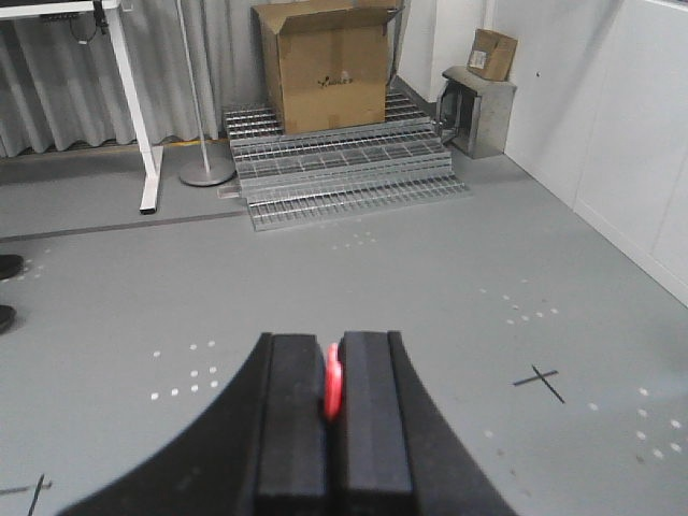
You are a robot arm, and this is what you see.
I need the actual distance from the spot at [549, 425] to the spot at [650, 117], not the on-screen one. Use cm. 104.1 cm.
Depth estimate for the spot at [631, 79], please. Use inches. 69.4 in.
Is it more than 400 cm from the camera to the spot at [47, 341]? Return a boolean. False
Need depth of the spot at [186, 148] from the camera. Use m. 2.751 m.
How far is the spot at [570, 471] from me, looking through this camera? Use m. 1.210 m.
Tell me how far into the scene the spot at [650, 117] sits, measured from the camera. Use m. 1.703 m.
